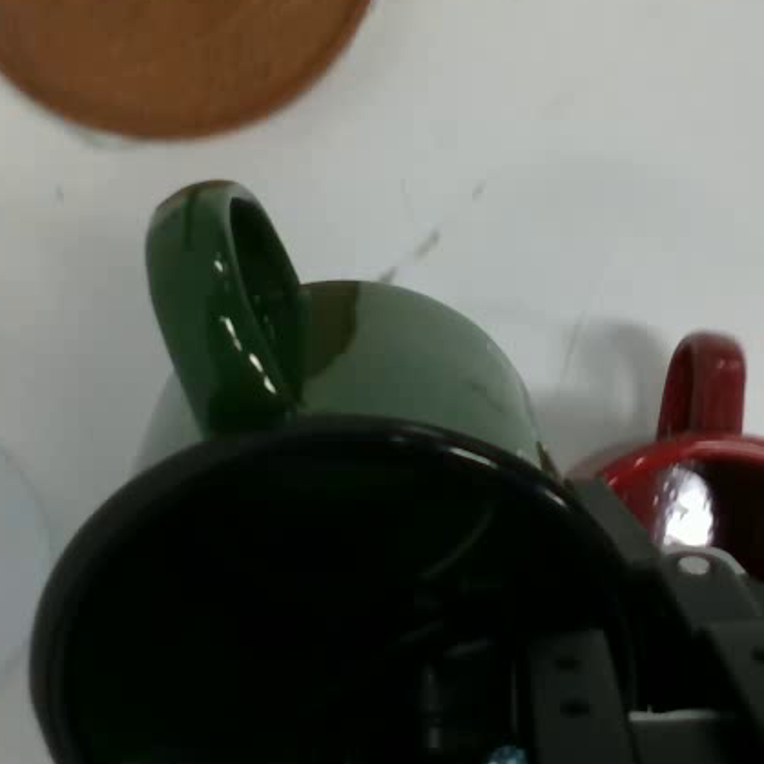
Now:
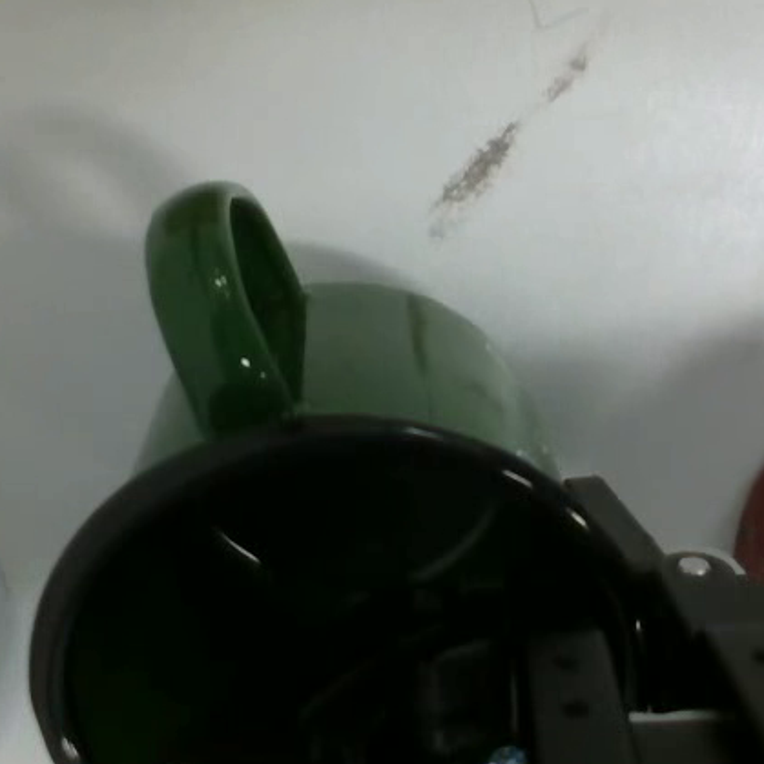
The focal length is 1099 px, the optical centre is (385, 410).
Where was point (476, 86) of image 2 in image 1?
[375, 245]
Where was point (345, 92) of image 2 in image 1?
[298, 243]
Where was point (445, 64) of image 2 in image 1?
[357, 232]
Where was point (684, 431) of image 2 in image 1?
hidden
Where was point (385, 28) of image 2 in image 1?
[324, 209]
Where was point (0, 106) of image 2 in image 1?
[99, 238]
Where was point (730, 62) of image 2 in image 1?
[525, 242]
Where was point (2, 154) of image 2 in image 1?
[96, 264]
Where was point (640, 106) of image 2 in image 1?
[472, 264]
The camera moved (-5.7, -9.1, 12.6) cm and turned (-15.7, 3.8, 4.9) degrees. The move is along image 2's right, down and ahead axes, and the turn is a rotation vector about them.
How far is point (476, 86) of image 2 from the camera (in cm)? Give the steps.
In image 1: (375, 245)
Lens distortion: small
Corrected for the turn = (375, 245) rotated by (15.7, -3.8, -4.9) degrees = (269, -81)
Disparity in x = 269 − 476 = -207 px
Pixels from centre = 269 − 385 = -116 px
Depth = (focal length × move right − pixels from centre × move ahead) ÷ disparity = (1099 × (-5.7) − (-116) × 12.6) ÷ (-207) = (-6264.3 − (-1461.6)) ÷ (-207) = -4802.7 ÷ (-207) = 23.2 cm
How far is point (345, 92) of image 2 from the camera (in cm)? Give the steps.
In image 1: (298, 243)
Lens distortion: small
Corrected for the turn = (298, 243) rotated by (15.7, -3.8, -4.9) degrees = (184, -77)
Disparity in y = -77 − 92 = -169 px
Pixels from centre = -77 − 410 = -487 px
Depth = (focal length × move down − pixels from centre × move ahead) ÷ disparity = (1099 × (-9.1) − (-487) × 12.6) ÷ (-169) = (-10000.9 − (-6136.2)) ÷ (-169) = -3864.7 ÷ (-169) = 22.9 cm
